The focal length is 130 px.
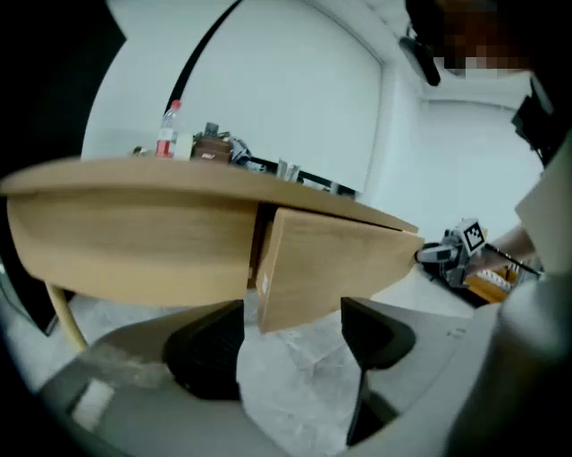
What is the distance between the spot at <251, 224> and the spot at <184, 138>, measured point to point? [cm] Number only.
71.5
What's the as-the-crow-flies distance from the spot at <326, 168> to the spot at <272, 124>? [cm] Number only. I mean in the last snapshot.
53.8
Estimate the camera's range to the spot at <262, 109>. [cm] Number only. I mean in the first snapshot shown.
71.0
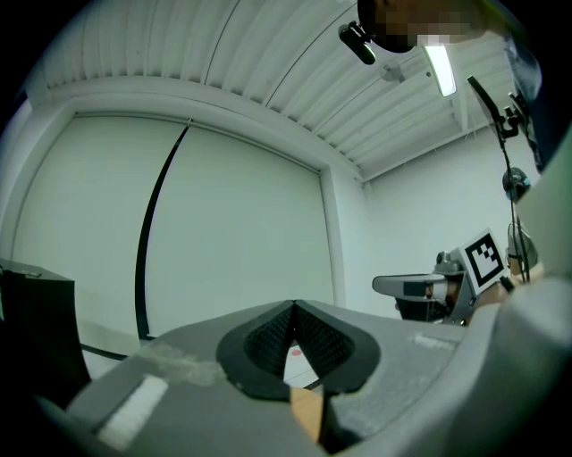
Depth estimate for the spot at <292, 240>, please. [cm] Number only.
126.8
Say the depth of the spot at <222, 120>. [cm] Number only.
100.9
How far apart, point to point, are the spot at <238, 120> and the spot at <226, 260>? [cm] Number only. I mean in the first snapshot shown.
98.1
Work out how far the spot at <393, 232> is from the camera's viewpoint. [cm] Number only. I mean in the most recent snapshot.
171.9
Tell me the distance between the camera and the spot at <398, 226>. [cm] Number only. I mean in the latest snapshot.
165.7
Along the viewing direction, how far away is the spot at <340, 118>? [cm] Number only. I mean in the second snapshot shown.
123.6
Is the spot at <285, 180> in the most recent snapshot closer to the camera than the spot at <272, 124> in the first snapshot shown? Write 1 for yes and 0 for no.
0
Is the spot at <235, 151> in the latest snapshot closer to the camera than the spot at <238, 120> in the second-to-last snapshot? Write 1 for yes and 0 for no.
0
